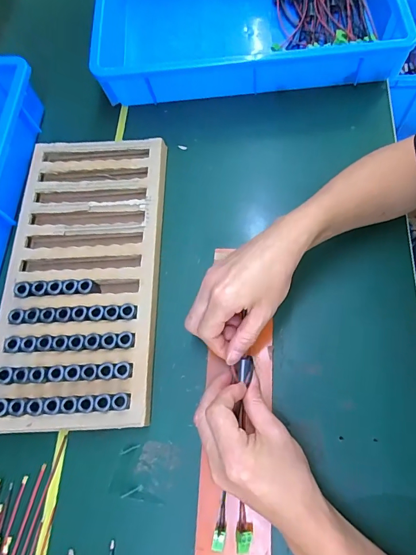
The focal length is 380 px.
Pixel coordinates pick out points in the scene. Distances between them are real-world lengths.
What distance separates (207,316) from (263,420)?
0.112 m

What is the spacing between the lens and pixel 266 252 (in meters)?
0.360

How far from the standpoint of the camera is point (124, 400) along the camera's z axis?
41.1 centimetres

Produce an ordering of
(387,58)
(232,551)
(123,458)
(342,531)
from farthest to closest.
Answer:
(387,58), (123,458), (232,551), (342,531)

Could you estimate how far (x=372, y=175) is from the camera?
0.370 m

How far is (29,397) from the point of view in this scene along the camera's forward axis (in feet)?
1.414

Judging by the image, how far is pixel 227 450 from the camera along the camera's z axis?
0.321 metres

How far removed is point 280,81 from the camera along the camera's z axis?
0.517 meters

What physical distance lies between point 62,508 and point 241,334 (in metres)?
0.255

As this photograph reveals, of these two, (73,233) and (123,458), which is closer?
(123,458)

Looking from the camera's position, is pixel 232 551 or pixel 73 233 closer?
pixel 232 551

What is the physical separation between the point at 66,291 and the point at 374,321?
0.357 meters

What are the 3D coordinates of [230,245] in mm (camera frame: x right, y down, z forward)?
(33, -43, 482)

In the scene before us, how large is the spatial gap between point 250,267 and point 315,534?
229 mm

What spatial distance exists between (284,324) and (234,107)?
33.3 centimetres

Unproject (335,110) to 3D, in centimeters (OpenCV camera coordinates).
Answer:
(19.3, -24.8, 52.7)

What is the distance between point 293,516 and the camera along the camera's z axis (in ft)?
1.042

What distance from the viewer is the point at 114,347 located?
43.1 cm

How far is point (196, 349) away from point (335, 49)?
417 mm

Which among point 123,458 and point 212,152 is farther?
point 212,152

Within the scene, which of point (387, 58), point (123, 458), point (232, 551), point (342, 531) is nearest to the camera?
point (342, 531)

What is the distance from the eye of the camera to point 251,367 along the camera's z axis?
1.314 feet

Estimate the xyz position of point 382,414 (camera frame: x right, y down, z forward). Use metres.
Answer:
(0.194, 0.148, 0.398)
